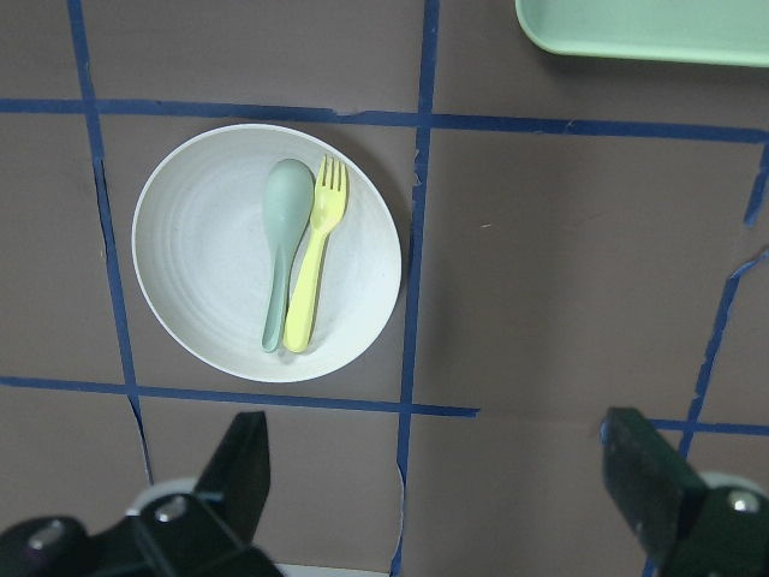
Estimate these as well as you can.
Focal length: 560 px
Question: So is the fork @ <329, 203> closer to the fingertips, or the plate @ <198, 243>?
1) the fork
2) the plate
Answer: 1

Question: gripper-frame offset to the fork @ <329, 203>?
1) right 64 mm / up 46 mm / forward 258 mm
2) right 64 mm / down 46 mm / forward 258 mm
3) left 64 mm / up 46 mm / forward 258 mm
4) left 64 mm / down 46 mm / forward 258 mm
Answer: 3

